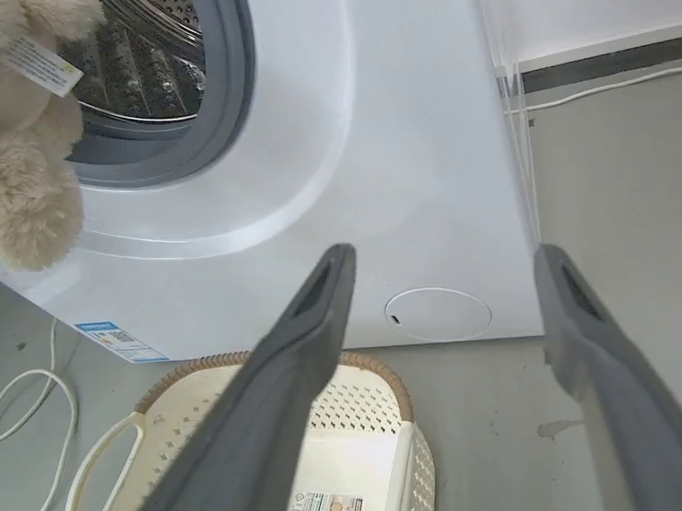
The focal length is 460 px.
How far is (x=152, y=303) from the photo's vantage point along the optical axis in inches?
22.40

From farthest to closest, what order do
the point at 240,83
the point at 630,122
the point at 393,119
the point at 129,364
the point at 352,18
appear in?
the point at 129,364
the point at 630,122
the point at 240,83
the point at 393,119
the point at 352,18

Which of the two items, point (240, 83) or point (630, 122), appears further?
point (630, 122)

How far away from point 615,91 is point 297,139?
2.139ft

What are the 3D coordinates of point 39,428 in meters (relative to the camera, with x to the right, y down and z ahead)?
(-0.458, 0.265, 0.791)

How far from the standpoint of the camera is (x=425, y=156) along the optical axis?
0.309 metres

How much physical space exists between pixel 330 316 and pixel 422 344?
1.611 ft

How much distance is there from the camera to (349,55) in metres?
0.272

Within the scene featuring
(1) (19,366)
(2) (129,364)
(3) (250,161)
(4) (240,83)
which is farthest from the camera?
(1) (19,366)

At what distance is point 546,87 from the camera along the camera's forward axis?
2.557 feet

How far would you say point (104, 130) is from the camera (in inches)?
18.92

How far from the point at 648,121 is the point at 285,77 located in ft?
2.007

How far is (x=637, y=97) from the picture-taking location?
668mm

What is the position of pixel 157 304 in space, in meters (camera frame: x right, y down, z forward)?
(-0.208, 0.055, 0.570)

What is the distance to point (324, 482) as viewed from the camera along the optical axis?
51.0cm

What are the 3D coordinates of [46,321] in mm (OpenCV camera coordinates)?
(-562, 126, 991)

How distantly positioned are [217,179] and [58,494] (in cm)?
54.5

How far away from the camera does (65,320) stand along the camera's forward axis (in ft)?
2.151

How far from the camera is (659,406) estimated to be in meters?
0.061

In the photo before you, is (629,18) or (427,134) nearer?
(427,134)

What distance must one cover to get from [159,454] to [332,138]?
374 mm

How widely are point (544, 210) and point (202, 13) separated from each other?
0.508 metres
